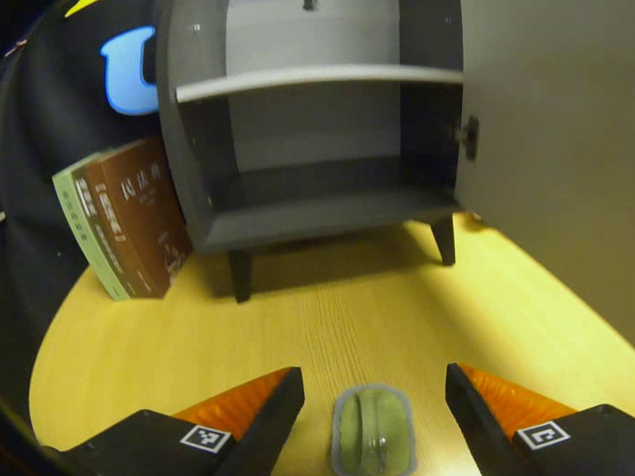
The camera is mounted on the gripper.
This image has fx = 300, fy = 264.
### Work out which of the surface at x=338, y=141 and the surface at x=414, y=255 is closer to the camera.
The surface at x=414, y=255.

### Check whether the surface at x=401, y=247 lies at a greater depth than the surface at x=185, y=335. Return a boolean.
True

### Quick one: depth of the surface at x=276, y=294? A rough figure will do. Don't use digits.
Forty centimetres.

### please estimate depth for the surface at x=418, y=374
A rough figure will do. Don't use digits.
Twenty-six centimetres.

